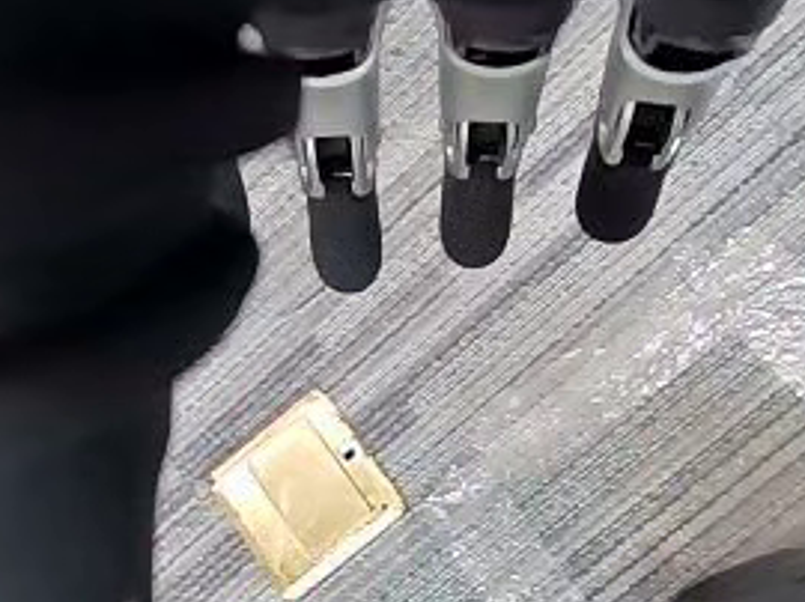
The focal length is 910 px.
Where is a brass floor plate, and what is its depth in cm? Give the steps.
Position in the image: (305, 493)
Edges: (259, 435), (350, 556)
Size in pixels = √((350 − 259)² + (556 − 435)²) = 151 px
Actual size ≈ 10.3 cm
Depth = focal length × actual size / size in pixels = 910 × 10.3 / 151 = 62.1 cm
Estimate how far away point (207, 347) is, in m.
0.064
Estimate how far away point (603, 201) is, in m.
0.188
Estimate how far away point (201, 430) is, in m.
0.639
